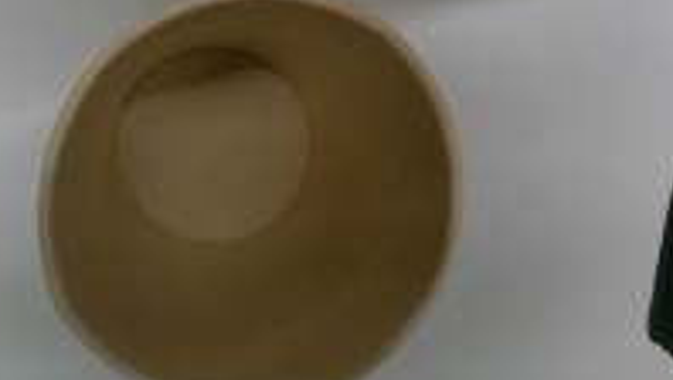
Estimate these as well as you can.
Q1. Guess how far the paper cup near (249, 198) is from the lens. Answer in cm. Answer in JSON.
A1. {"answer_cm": 20.2}

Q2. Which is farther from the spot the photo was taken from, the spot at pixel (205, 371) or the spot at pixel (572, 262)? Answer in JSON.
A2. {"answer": "spot at pixel (572, 262)"}

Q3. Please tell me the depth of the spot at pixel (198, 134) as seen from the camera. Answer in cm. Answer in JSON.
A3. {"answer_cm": 19.5}

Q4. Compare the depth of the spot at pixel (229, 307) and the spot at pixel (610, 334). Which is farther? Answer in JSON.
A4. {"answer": "spot at pixel (610, 334)"}

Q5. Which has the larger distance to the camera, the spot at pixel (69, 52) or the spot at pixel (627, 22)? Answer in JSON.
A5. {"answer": "spot at pixel (627, 22)"}

